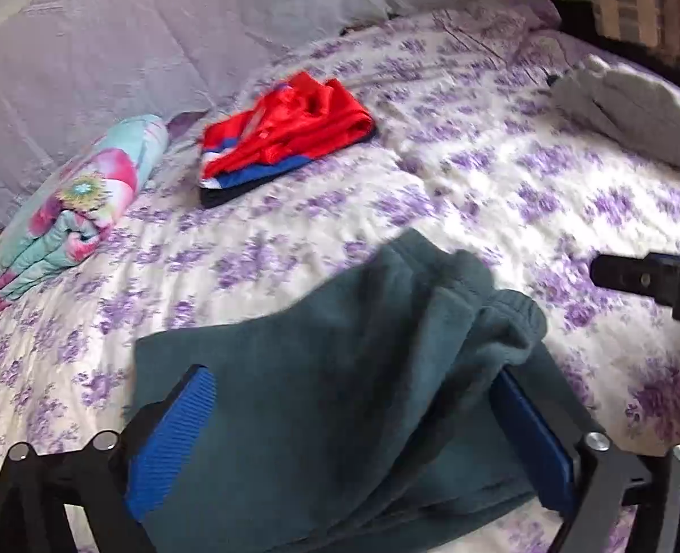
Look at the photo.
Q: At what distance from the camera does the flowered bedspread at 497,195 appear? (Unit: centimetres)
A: 28.1
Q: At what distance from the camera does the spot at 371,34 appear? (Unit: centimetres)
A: 63.2
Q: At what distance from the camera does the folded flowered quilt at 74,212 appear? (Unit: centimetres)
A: 41.3
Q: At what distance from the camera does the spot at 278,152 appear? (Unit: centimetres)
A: 42.5
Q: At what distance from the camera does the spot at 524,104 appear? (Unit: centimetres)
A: 42.2
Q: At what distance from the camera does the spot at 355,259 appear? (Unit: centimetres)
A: 26.6
